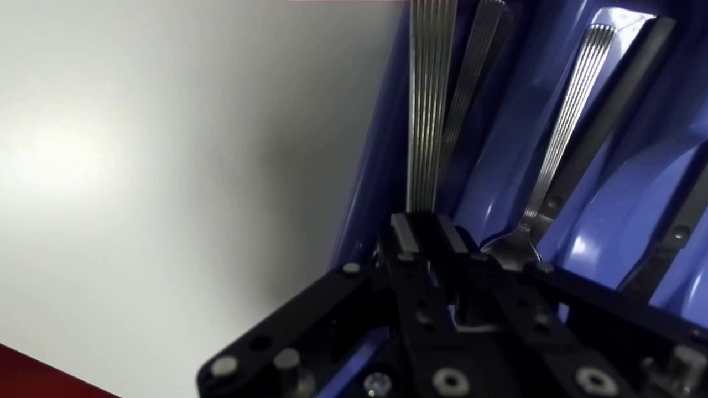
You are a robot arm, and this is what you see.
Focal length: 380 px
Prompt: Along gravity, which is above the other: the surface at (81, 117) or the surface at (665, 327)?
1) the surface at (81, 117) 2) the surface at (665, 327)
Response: 2

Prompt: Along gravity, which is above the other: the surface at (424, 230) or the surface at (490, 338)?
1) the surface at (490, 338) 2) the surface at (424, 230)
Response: 1

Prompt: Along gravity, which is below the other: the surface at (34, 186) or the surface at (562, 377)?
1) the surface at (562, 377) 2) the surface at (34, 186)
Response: 2

